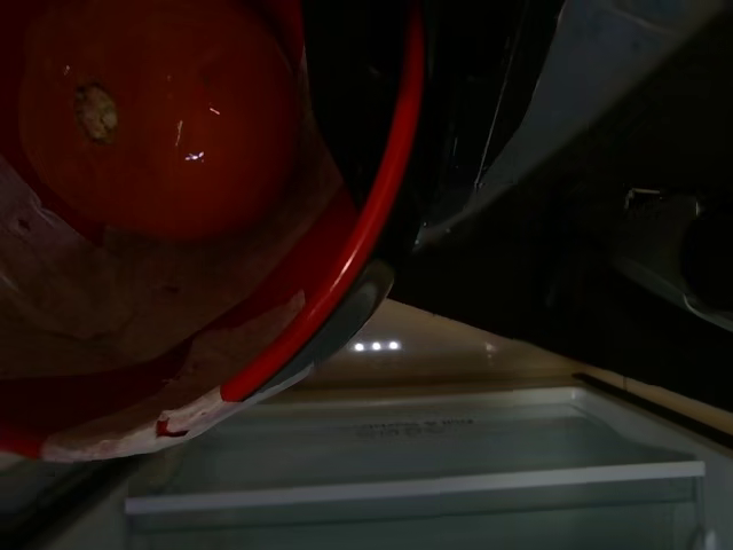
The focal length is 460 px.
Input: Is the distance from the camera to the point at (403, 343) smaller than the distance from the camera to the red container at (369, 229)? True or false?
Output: false
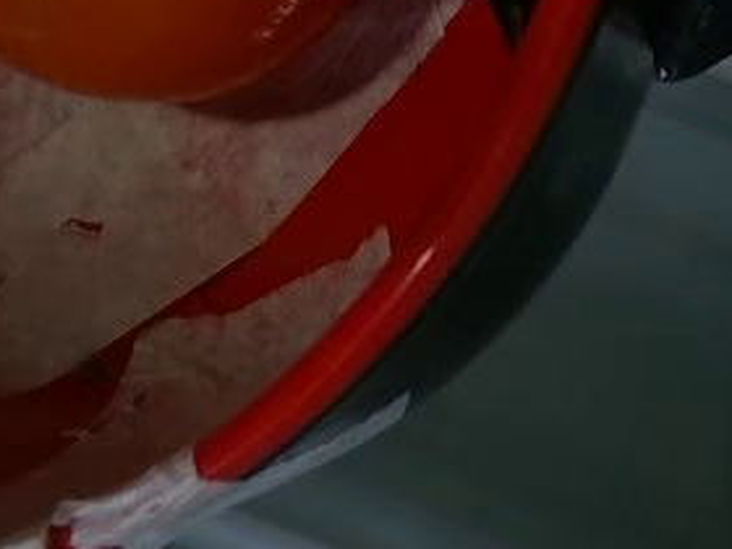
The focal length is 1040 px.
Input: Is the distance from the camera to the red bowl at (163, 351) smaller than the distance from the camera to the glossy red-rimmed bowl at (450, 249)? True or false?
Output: false
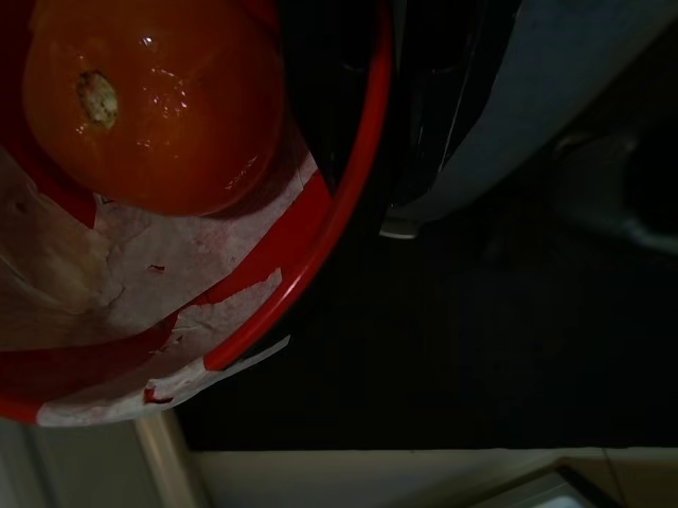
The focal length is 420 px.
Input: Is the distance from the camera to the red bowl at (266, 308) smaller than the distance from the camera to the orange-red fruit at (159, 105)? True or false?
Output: true
